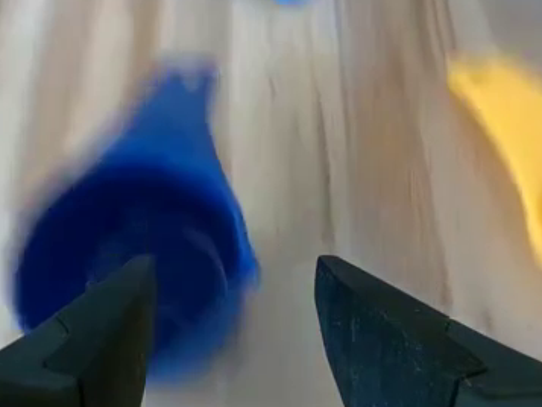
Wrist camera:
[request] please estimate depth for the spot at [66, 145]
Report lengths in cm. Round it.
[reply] It's about 25 centimeters away.
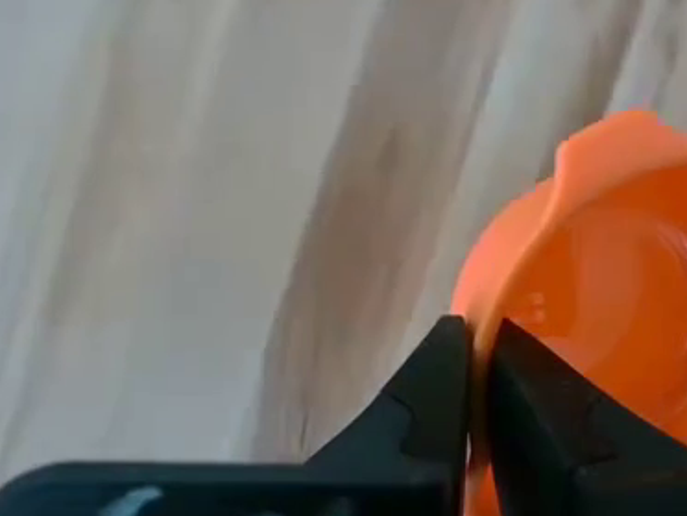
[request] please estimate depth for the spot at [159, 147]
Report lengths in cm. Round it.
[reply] It's about 20 centimeters away.
